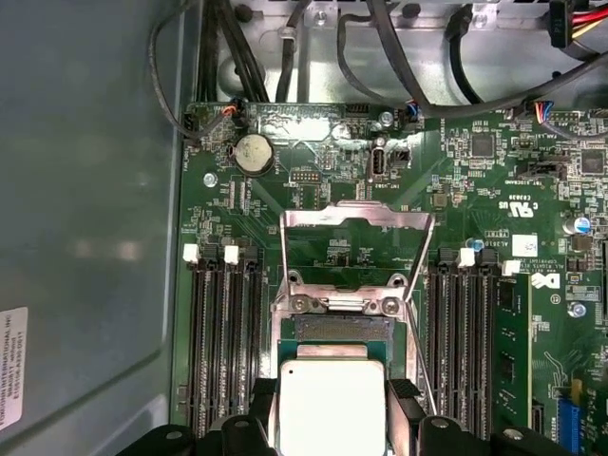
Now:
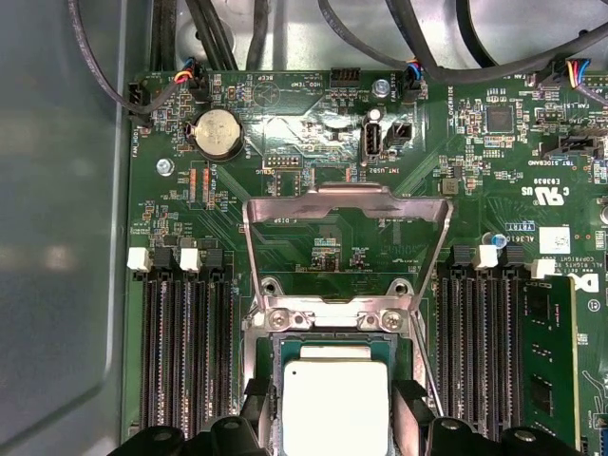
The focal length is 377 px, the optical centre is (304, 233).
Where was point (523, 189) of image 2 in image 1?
[500, 203]
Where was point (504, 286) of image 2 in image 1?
[482, 281]
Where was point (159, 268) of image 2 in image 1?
[207, 260]
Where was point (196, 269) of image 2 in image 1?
[236, 262]
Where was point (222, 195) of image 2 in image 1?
[256, 203]
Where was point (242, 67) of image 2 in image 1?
[273, 98]
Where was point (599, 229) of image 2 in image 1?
[562, 237]
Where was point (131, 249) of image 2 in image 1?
[186, 245]
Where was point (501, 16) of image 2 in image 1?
[486, 58]
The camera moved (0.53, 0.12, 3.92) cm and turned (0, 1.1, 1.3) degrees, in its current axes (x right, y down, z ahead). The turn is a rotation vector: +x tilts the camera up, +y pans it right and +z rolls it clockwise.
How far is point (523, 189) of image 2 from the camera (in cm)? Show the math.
Same point in image 1: (500, 203)
Lens distortion: small
With the camera's turn undone = (500, 203) rotated by (0, -1.1, -1.3) degrees = (490, 199)
Shift in x = 490 - 523 = -33 px
Pixels from centre = 490 - 304 = 186 px
Depth = (focal length * move right - pixels from centre * move ahead) / shift = (377 * 0.53 - 186 * 3.92) / (-33) = (199.81 - 729.12) / (-33) = -529.31 / (-33) = 16.0 cm
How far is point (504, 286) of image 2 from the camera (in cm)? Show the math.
Same point in image 1: (482, 281)
Lens distortion: small
With the camera's turn undone = (482, 281) rotated by (0, -1.1, -1.3) degrees = (474, 277)
Shift in x = 474 - 504 = -30 px
Pixels from centre = 474 - 304 = 170 px
Depth = (focal length * move right - pixels from centre * move ahead) / shift = (377 * 0.53 - 170 * 3.92) / (-30) = (199.81 - 666.4) / (-30) = -466.59 / (-30) = 15.6 cm
